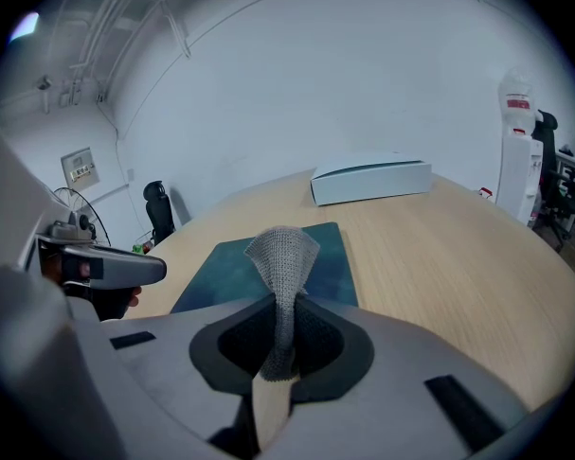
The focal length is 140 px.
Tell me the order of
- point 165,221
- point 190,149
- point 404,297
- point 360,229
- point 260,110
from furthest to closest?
1. point 165,221
2. point 190,149
3. point 260,110
4. point 360,229
5. point 404,297

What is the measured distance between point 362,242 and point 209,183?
135.9cm

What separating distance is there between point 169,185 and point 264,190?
1.48m

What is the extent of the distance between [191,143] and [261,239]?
4.805 feet

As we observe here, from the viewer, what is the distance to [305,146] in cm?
83.7

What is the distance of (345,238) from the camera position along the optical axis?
192mm

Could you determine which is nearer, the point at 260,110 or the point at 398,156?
the point at 398,156

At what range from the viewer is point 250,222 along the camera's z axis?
35.6 centimetres

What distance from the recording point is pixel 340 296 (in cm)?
10.8

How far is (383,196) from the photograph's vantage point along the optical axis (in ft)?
0.82

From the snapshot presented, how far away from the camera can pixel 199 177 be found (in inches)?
46.45

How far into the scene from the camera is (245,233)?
0.31m

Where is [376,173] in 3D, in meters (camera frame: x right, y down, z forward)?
(0.167, -0.104, 0.233)

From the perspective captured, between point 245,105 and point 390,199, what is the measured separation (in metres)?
1.09

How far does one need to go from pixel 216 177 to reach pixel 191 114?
629 millimetres

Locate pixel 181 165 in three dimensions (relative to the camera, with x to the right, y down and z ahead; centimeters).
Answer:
(-107.1, -64.8, 117.0)

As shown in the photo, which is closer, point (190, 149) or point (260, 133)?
point (260, 133)

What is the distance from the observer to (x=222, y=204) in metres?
0.74

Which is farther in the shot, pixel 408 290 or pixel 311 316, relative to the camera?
pixel 408 290

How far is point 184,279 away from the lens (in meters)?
0.22

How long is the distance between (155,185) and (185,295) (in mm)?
1608

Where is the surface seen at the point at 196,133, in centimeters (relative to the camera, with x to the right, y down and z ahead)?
(-78.7, -82.7, 96.7)

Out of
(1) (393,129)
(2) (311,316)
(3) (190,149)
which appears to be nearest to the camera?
(2) (311,316)
